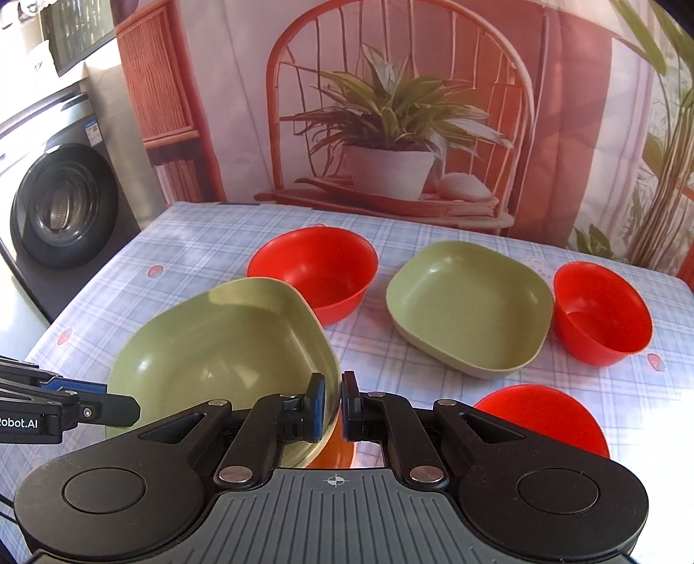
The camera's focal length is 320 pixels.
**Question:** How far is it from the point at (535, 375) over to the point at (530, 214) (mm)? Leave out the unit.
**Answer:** 347

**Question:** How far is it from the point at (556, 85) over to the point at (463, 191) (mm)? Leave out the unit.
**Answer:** 242

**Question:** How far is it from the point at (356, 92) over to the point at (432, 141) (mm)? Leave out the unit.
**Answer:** 134

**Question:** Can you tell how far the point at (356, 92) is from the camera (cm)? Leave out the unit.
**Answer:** 40.3

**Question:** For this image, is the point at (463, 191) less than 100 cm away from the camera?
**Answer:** yes

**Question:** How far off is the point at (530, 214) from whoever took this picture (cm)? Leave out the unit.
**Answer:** 46.2

